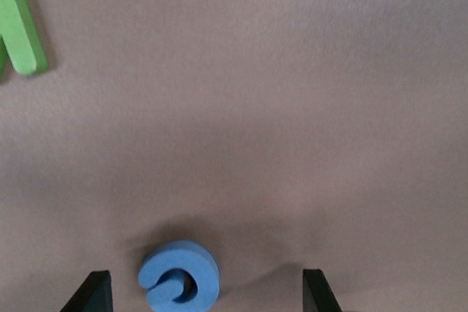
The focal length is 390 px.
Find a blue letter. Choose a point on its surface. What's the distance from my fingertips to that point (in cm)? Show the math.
Where the fingertips would meet: pixel (206, 282), depth ≈ 16.4 cm
Blue letter: pixel (178, 280), depth ≈ 15.2 cm
Forward = object depth - fingertip depth = 15.2 - 16.4 = -1.2 cm
Right of the fingertips ≈ -1.0 cm
Down from the fingertips ≈ -0.5 cm
Distance = √(forward² + right² + down²) = √((-1.2)² + (-1.0)² + (-0.5)²) = 1.6 cm
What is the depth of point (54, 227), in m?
0.160
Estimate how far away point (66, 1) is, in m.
0.144
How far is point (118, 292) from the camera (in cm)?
16.4
